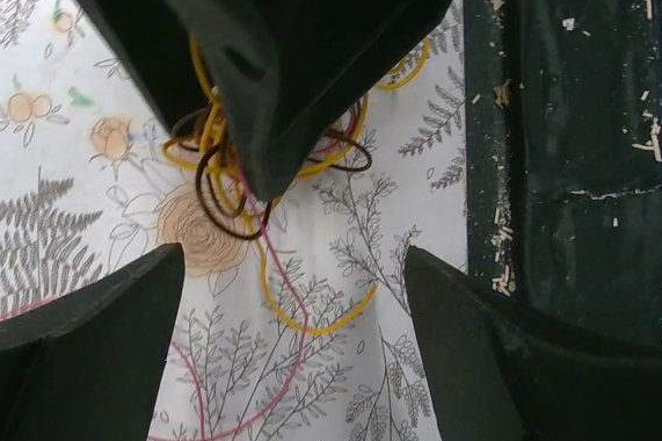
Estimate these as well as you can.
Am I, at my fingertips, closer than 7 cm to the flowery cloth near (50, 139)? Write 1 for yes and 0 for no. 0
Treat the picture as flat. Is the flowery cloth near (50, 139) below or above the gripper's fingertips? above
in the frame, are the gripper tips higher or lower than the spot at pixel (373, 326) higher
